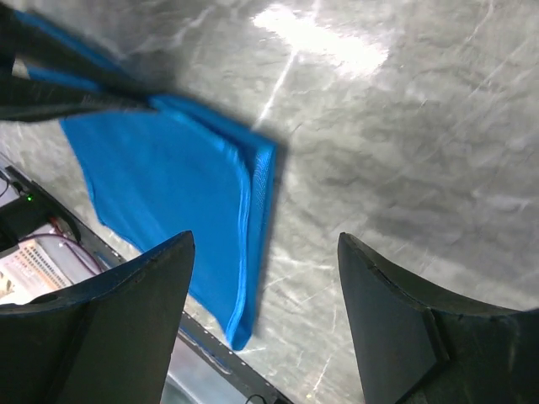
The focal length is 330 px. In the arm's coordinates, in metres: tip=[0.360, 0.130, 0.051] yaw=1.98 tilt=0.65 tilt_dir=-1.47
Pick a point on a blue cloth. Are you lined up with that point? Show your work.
Blue cloth: at (178, 168)
Going straight down, the gripper lands at: (308, 198)
Gap right in the picture ≈ -0.102 m
Gap up in the picture ≈ -0.020 m (as if seen from straight overhead; perspective puts the point's pixel above the landing spot)
Picture right, in the arm's axes = (cos(yaw), sin(yaw)) = (cos(1.98), sin(1.98)) = (-0.398, 0.917)
Picture up, in the arm's axes = (-sin(yaw), cos(yaw)) = (-0.917, -0.398)
Move = gap right × picture right + gap up × picture up = -0.102 × (-0.398, 0.917) + (-0.020) × (-0.917, -0.398) = (0.059, -0.086) m
Target = tip + move = (0.360, 0.130) + (0.059, -0.086) = (0.419, 0.044) m
Distance to move = √(0.059² + (-0.086)²) = 0.104 m
Lined up (within 0.02 m)? 0.104 ≥ 0.02, so no
